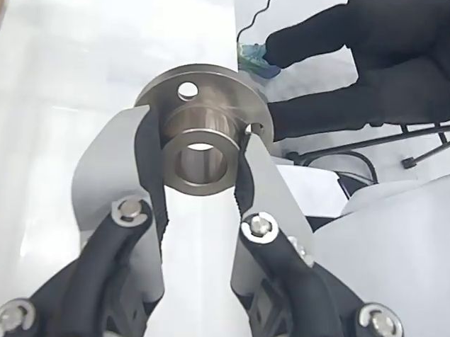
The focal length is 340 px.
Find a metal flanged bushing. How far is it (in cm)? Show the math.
Pixel: (206, 108)
Endpoints: (161, 143), (265, 104)
Span in pixels = √((265 - 161)² + (143 - 104)²) = 111 px
Actual span ≈ 4.0 cm
Distance = focal length × actual span / span in pixels = 340 × 4.0 / 111 = 12.3 cm
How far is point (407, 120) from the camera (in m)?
0.996
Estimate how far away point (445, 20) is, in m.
0.982
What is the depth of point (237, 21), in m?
1.492
